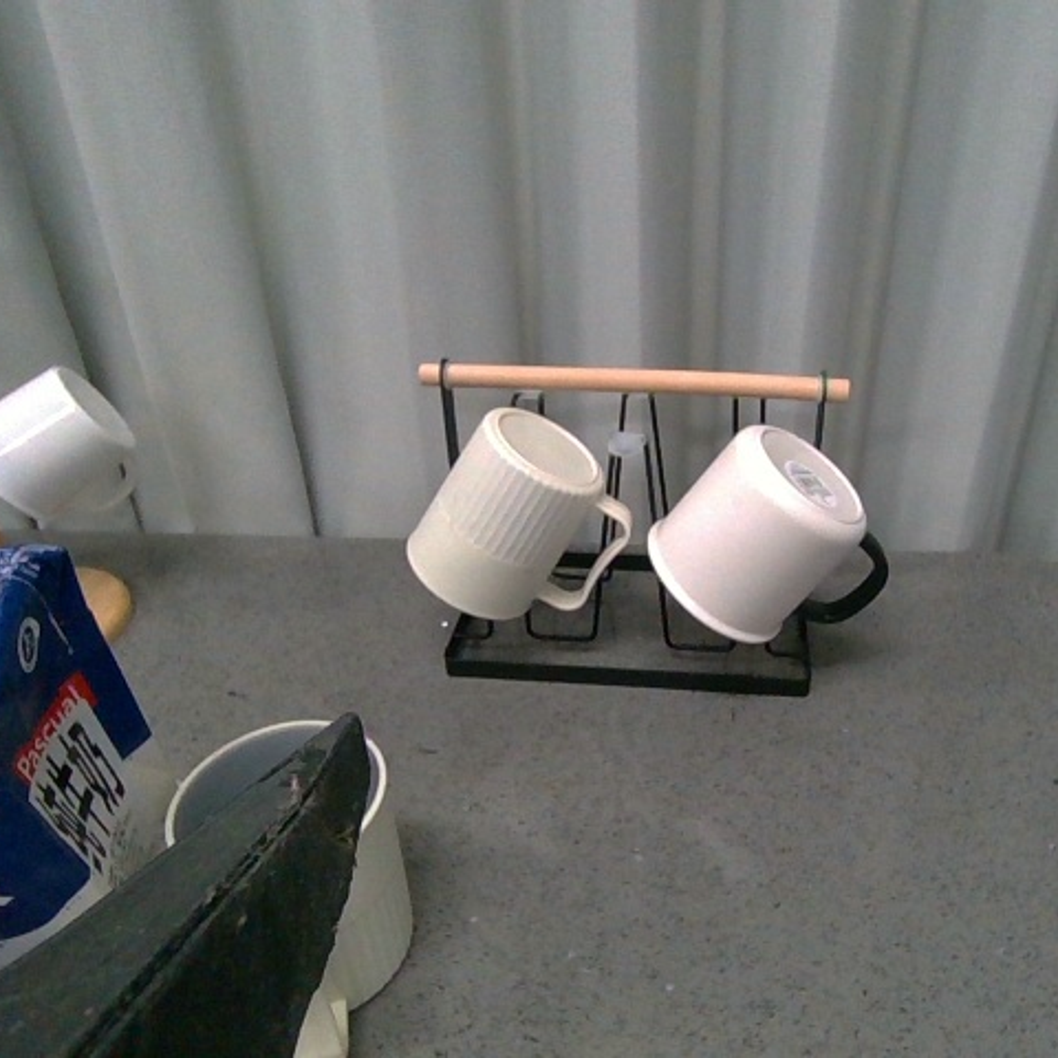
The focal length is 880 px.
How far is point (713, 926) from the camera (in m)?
0.398
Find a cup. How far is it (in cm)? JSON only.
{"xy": [523, 483], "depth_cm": 45.7}
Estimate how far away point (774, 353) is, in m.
0.628
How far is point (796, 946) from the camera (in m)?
0.389
